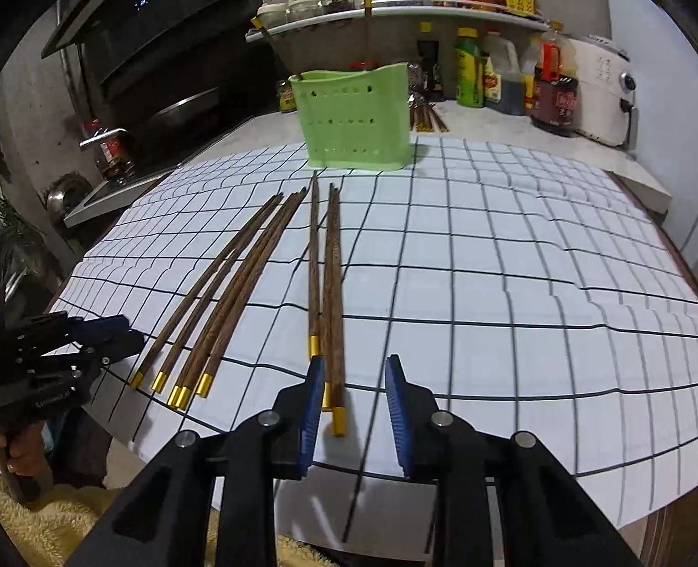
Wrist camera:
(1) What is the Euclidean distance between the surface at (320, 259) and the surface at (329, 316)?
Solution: 0.061 m.
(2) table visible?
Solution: Yes.
